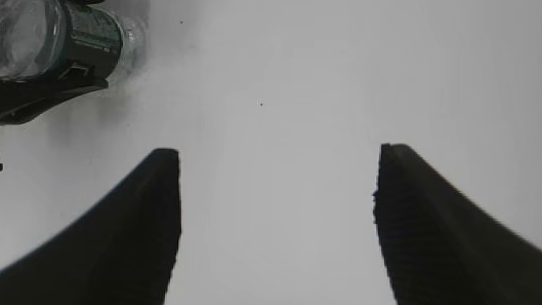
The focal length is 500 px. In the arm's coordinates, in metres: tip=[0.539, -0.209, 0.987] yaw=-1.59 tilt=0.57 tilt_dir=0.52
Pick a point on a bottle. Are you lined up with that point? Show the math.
Bottle: pixel (18, 33)
Where the gripper would land: (379, 134)
Offset right in the picture ≈ -0.169 m
Offset up in the picture ≈ 0.059 m
Picture right, in the arm's axes = (cos(yaw), sin(yaw)) = (cos(-1.59), sin(-1.59)) = (-0.019, -1.000)
Picture up, in the arm's axes = (-sin(yaw), cos(yaw)) = (1.000, -0.019)
Move = offset right · picture right + offset up · picture up = -0.169 · (-0.019, -1.000) + 0.059 · (1.000, -0.019) = (0.062, 0.168) m
Goal = tip + move = (0.539, -0.209) + (0.062, 0.168) = (0.601, -0.041) m
Length of the move = √(0.062² + 0.168²) = 0.179 m
Lined up (within 0.02 m)? 0.179 ≥ 0.02, so no
